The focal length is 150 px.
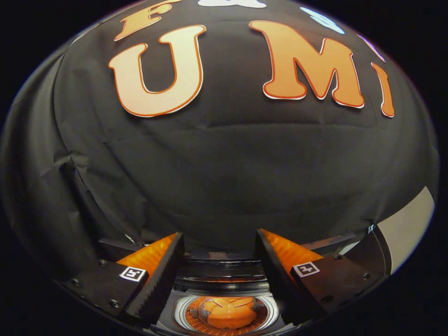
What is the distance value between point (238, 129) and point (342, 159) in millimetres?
371

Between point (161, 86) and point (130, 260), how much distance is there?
0.419 meters

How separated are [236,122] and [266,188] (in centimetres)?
25.2

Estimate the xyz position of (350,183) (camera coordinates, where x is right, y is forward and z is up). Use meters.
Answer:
(0.492, 0.443, -0.060)

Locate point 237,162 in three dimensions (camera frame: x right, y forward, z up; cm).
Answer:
(3.8, 43.2, 1.8)

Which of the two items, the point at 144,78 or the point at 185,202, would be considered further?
the point at 185,202

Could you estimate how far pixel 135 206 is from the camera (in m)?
0.568

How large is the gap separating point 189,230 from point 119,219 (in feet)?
1.072

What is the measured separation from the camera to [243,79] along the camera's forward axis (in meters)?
0.305

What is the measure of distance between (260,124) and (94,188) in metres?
0.620

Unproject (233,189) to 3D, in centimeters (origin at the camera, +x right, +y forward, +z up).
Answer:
(3.1, 48.3, -7.9)

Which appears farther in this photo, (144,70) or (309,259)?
(144,70)

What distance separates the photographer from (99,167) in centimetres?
43.2

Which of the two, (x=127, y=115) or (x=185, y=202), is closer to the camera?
(x=127, y=115)

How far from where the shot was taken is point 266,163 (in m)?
0.427

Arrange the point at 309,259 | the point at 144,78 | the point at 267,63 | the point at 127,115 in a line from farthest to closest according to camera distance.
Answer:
the point at 127,115
the point at 144,78
the point at 267,63
the point at 309,259

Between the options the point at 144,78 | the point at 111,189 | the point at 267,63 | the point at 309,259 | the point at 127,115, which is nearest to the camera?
the point at 309,259

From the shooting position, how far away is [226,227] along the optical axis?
1.917 feet

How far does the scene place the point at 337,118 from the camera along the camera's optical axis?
333 mm

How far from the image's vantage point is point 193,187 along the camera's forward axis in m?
0.493

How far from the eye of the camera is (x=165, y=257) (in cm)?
9.1

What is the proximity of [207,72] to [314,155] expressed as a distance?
394 mm

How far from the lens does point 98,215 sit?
1.427 feet
